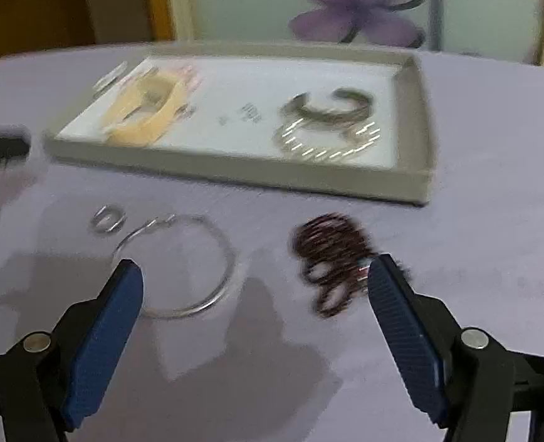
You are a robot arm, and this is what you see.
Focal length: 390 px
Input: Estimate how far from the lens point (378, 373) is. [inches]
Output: It's 6.2 inches away.
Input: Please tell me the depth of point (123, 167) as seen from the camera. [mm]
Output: The camera is 270 millimeters from point (123, 167).
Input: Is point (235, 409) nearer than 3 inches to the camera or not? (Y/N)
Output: N
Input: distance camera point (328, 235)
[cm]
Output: I'd estimate 21.3 centimeters.
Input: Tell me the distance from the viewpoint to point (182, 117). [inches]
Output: 12.5 inches or so.
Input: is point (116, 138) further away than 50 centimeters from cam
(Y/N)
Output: N
